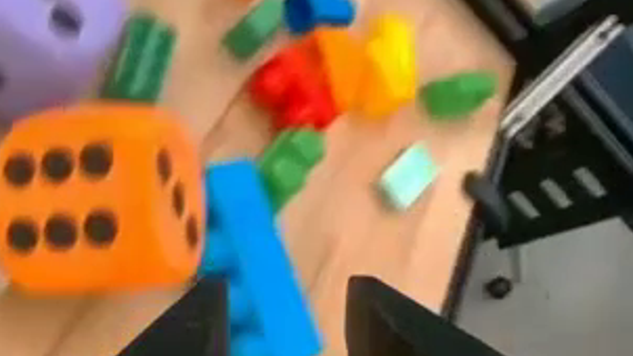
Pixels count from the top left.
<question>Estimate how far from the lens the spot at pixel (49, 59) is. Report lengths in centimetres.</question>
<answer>31.4 cm</answer>
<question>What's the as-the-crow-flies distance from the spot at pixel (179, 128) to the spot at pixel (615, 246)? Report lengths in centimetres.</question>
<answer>257.4 cm</answer>
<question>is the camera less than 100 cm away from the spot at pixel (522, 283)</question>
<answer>No</answer>
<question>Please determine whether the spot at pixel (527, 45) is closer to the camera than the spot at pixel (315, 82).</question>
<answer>No</answer>
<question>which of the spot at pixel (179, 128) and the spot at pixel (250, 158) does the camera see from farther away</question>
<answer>The spot at pixel (250, 158)</answer>
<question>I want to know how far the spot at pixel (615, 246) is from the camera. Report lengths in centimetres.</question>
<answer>260.8 cm</answer>
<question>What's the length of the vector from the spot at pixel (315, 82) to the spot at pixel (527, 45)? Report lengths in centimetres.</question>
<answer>36.3 cm</answer>
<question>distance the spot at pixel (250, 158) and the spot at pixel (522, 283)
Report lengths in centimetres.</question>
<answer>182.5 cm</answer>
